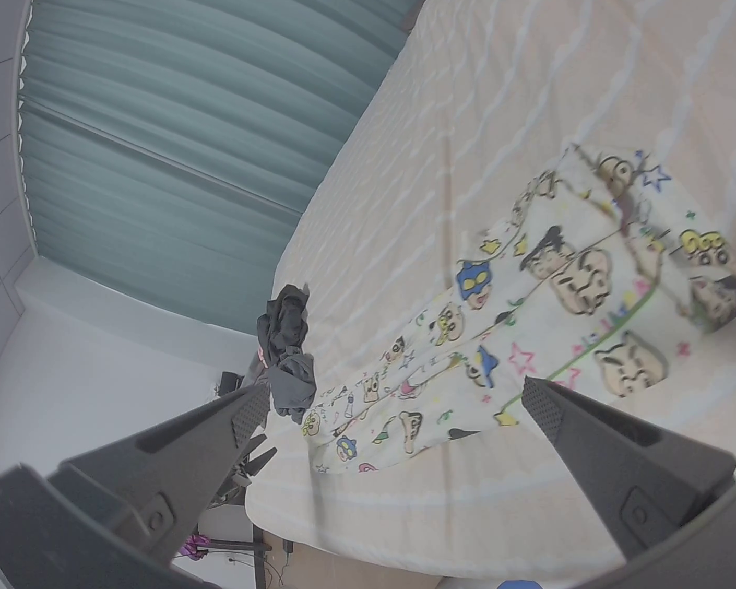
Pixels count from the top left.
- Give me the depth of the point at (303, 406). [cm] Digits only.
= 60.8
- I'd like the distance from the camera to the point at (452, 313). [cm] Digits only.
= 26.4
- Distance from camera: which is greater, the point at (454, 338) or the point at (297, 173)?
= point at (297, 173)
- Quick one: how much further out is the point at (294, 246) than the point at (483, 203), in cm? Digits only.
= 112.3
- Find the depth of the point at (511, 129). [cm] Digits only.
= 26.1
- I need the actual distance from the point at (454, 338) to the point at (294, 246), not the on-screen one. [cm] Digits only.
= 129.6
